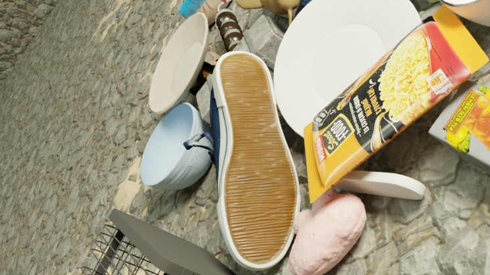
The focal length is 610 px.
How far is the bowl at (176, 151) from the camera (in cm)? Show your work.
Edge pixels: (178, 104), (178, 190)
Physical size ≈ 14.0 cm
Size in the image = 190 - 104 = 86 px
Distance = focal length · physical size / size in the image = 610 · 14.0 / 86 = 99.3 cm
